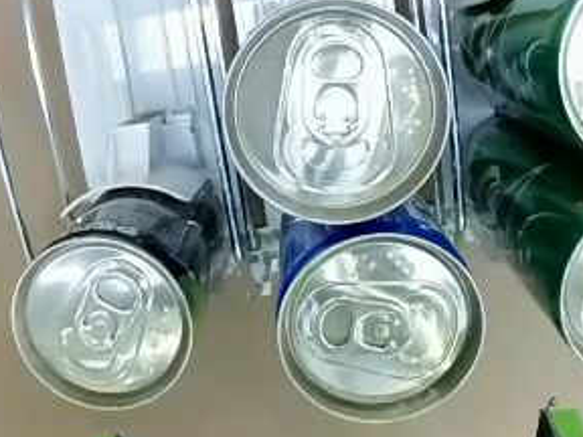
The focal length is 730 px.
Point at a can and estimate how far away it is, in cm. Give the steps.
Location: (335, 88)
Edge pixels: (225, 111), (448, 111)
Apparent size = 448 - 225 = 223 px
True size ~ 5.0 cm
Depth = focal length * true size / apparent size = 730 * 5.0 / 223 = 16.4 cm
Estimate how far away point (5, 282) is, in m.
0.330
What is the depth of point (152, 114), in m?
0.298
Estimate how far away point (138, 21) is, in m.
0.287
